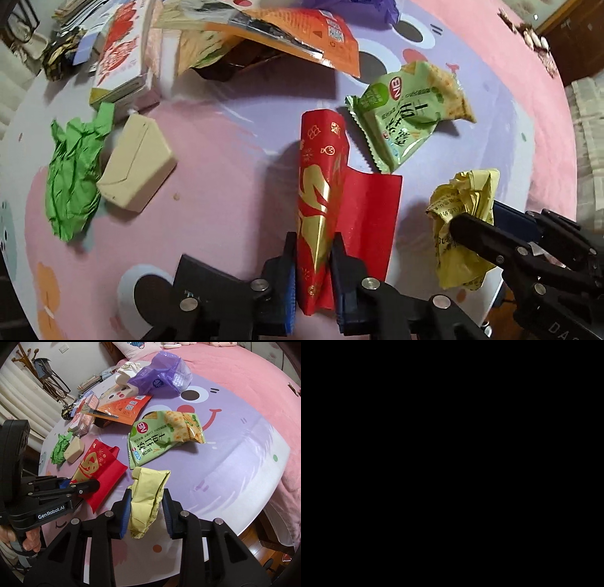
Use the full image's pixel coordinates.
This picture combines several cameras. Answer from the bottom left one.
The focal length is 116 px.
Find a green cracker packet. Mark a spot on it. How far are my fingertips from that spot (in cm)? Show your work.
Where the fingertips would meet: at (149, 491), depth ≈ 12.9 cm
Green cracker packet: at (165, 432), depth ≈ 16.2 cm
Ahead = object depth − fingertip depth = 16.2 − 12.9 = 3.3 cm
Right of the fingertips ≈ 2.5 cm
Down from the fingertips ≈ -7.6 cm
Total distance = √(ahead² + right² + down²) = √(3.3² + 2.5² + (-7.6)²) = 8.7 cm
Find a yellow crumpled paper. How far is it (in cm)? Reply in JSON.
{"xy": [148, 492], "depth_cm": 10.5}
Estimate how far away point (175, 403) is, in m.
0.20
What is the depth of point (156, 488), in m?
0.11
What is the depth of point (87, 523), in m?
0.07
